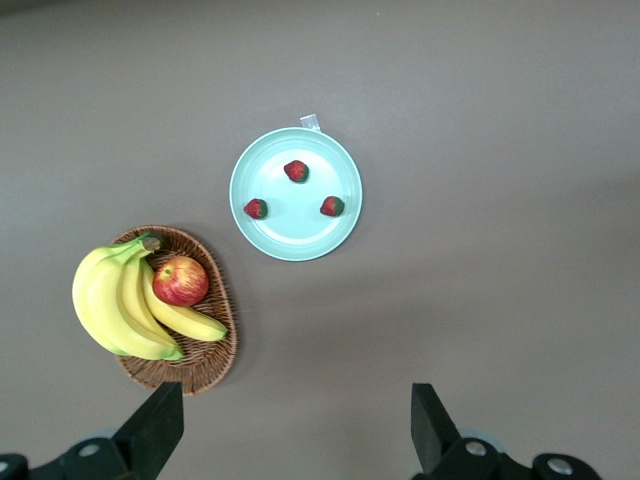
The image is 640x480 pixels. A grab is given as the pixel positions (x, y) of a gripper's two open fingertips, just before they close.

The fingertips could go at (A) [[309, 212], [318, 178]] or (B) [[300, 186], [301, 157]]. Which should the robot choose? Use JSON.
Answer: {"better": "B", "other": "misses"}

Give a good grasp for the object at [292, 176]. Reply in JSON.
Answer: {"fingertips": [[294, 187], [299, 155]]}

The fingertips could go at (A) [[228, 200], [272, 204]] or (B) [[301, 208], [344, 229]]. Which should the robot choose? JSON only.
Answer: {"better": "A", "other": "too_narrow"}

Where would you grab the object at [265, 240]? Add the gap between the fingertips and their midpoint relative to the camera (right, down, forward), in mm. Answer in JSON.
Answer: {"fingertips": [[312, 201], [366, 214]], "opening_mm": 84, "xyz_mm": [25, -55, 592]}

